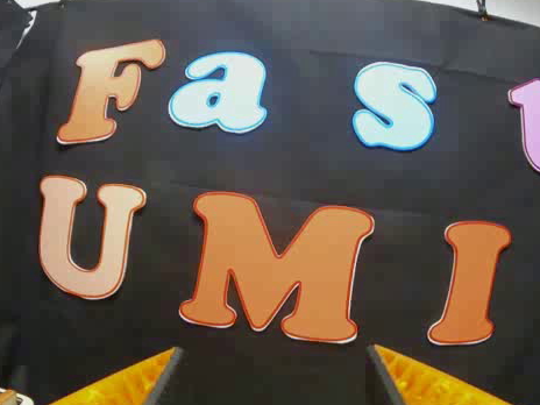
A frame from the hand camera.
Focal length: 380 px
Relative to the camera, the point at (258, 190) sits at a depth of 76.9 centimetres.
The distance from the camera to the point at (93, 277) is 77.2 centimetres.
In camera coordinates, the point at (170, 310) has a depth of 74.3 centimetres.
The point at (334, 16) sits 86.7 centimetres from the camera.
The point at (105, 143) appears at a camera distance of 83.2 centimetres.
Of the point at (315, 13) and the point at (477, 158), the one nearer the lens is the point at (477, 158).
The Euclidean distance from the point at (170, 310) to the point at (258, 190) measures 33.9 centimetres.
